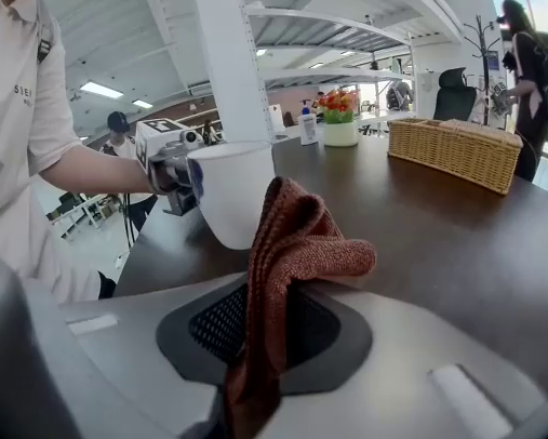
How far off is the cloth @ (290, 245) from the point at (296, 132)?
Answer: 114.9 centimetres
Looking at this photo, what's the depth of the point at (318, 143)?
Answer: 59.1 centimetres
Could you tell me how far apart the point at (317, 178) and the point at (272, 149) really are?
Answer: 37.5 centimetres
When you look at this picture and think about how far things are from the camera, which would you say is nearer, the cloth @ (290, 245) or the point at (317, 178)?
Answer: the cloth @ (290, 245)
